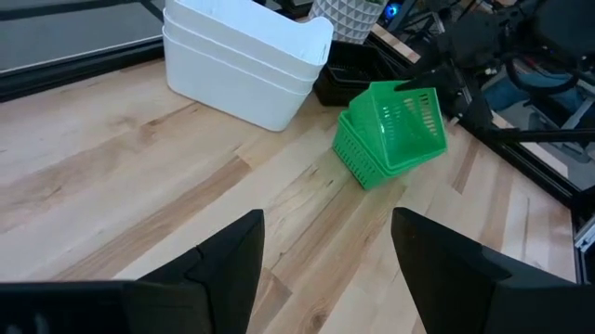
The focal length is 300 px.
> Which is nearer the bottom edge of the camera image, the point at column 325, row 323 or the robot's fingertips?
The point at column 325, row 323 is nearer the bottom of the camera image than the robot's fingertips.
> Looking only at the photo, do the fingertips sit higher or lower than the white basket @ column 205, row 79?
The fingertips are lower in the photo.
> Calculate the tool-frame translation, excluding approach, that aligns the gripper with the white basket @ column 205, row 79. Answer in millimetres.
Move the gripper 132 mm left and 34 mm up.
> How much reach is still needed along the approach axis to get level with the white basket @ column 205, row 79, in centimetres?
30.2 cm ahead.
